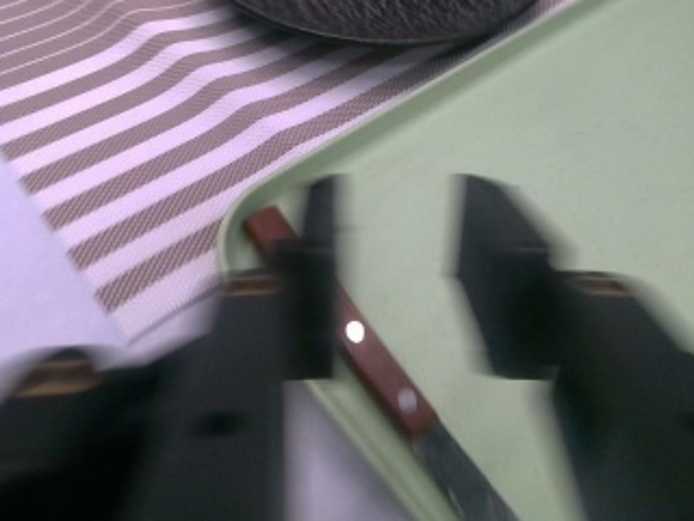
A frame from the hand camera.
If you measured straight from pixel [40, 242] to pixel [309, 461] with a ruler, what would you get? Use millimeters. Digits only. 132
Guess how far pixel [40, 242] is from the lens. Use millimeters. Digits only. 185
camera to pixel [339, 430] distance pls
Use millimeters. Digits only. 153
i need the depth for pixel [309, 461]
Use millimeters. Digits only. 148
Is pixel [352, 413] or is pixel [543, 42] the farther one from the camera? pixel [543, 42]
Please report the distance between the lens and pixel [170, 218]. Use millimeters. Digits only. 192
